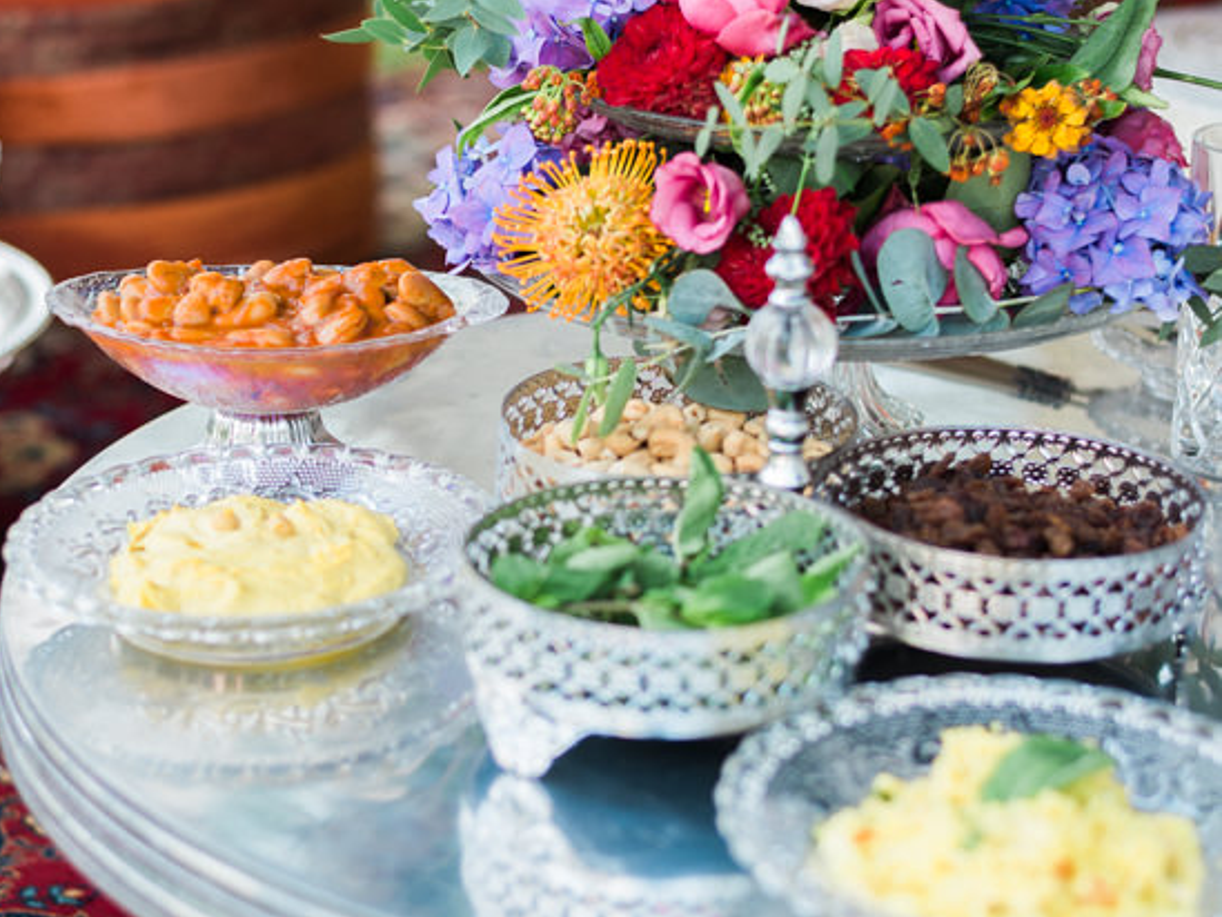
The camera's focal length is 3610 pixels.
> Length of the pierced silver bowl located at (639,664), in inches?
6.1 inches
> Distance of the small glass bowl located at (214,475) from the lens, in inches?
65.3 inches
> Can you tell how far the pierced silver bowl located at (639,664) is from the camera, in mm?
1388 millimetres
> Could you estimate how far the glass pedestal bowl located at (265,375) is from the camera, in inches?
64.9 inches
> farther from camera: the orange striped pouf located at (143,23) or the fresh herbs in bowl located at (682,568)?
the orange striped pouf
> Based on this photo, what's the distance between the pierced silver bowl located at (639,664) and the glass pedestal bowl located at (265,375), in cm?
32.8 centimetres
